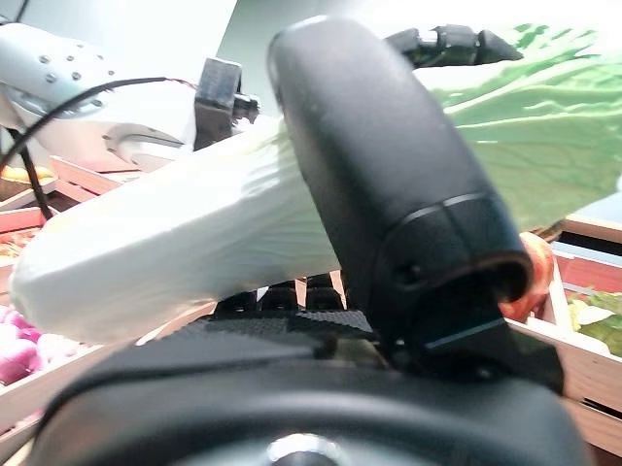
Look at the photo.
From the viewpoint of this photo, pixel (178,225) is 9 centimetres away.
From the viewpoint of this photo, pixel (452,231) is 5 centimetres away.
From the viewpoint of this photo, pixel (470,346) is 5 centimetres away.
